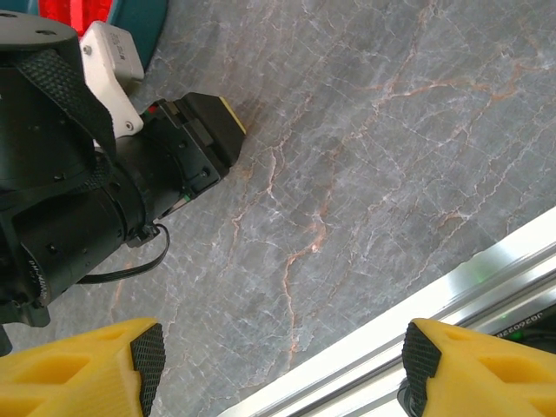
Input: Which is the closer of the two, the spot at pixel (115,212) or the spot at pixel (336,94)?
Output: the spot at pixel (115,212)
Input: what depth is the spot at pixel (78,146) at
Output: 14.0 centimetres
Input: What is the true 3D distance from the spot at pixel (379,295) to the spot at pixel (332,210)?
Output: 7.8 centimetres
